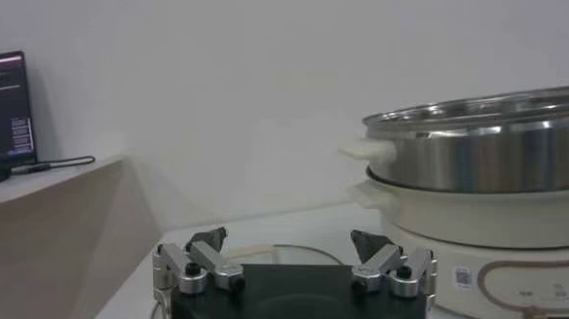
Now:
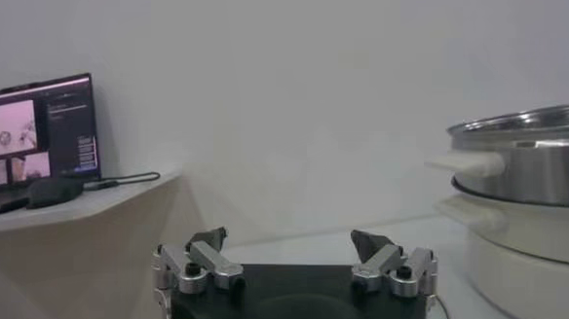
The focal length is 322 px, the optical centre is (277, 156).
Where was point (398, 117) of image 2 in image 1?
[337, 104]
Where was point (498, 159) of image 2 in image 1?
[392, 147]
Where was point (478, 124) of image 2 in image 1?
[394, 115]
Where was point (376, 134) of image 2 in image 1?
[316, 120]
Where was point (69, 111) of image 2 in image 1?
[0, 91]
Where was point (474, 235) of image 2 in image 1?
[385, 219]
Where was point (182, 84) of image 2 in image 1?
[123, 66]
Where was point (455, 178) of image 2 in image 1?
[369, 166]
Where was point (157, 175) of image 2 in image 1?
[92, 159]
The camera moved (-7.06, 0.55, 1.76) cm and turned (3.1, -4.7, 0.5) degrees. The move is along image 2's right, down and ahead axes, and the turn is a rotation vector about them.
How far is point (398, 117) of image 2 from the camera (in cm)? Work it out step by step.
Match in image 1: (337, 104)
Lens distortion: small
Without the rotation = (337, 104) rotated by (-3.1, 4.7, -0.5) degrees = (364, 120)
Disparity in x = 364 - 398 = -34 px
Pixels from centre = 364 - 277 = 87 px
Depth = (focal length * move right - pixels from centre * move ahead) / disparity = (322 * (-7.06) - 87 * 1.76) / (-34) = (-2273.32 - 153.12) / (-34) = -2426.44 / (-34) = 71.4 cm
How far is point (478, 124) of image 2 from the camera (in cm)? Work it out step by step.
Match in image 1: (394, 115)
Lens distortion: small
Without the rotation = (394, 115) rotated by (-3.1, 4.7, -0.5) degrees = (424, 130)
Disparity in x = 424 - 478 = -54 px
Pixels from centre = 424 - 277 = 147 px
Depth = (focal length * move right - pixels from centre * move ahead) / disparity = (322 * (-7.06) - 147 * 1.76) / (-54) = (-2273.32 - 258.72) / (-54) = -2532.04 / (-54) = 46.9 cm
